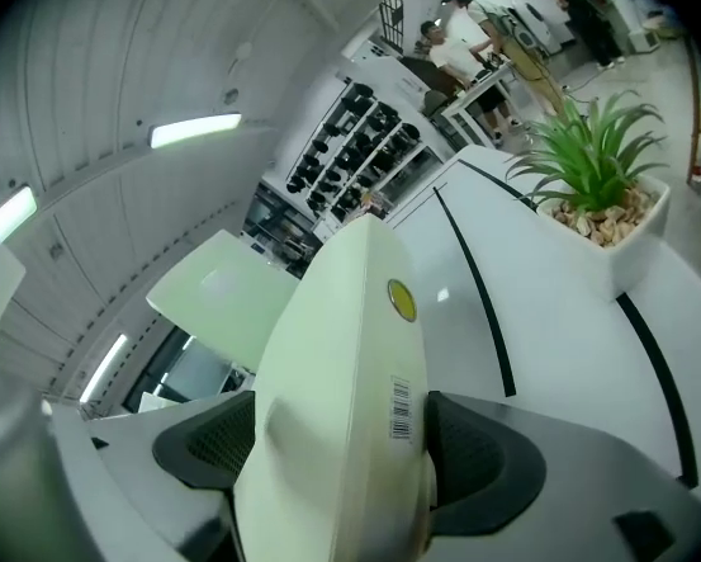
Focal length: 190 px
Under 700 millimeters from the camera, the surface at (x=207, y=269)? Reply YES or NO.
YES
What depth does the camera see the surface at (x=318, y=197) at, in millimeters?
It's 3054 millimeters away.
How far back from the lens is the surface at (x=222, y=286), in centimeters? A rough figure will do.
The depth is 35 centimeters.
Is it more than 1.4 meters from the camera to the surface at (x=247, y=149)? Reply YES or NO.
YES
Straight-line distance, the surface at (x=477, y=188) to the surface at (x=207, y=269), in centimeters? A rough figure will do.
50 centimeters or so.
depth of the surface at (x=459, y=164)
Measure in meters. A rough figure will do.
Looks like 0.33 meters.
